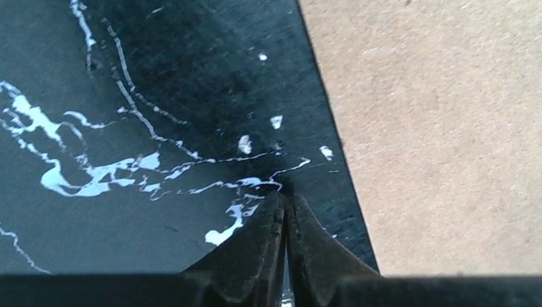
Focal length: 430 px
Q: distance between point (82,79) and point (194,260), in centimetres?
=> 8.3 cm
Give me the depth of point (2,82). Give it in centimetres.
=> 9.6 cm
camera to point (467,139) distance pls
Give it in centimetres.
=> 15.0 cm
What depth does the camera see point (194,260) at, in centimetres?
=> 16.0 cm
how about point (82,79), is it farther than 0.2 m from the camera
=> No
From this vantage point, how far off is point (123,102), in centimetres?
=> 10.8 cm
